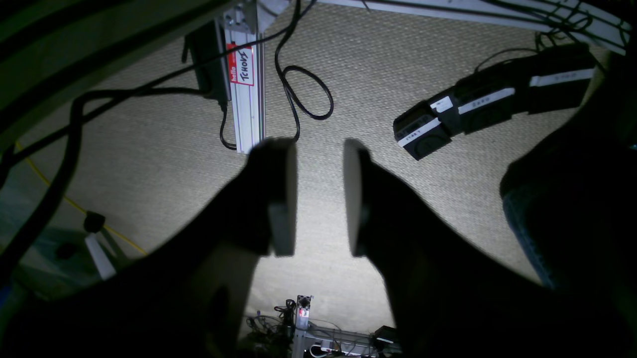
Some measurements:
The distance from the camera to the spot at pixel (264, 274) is 118.6 centimeters.
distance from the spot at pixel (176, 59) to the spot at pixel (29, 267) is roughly 145.0 centimeters
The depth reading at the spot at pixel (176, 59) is 69.0 centimeters.
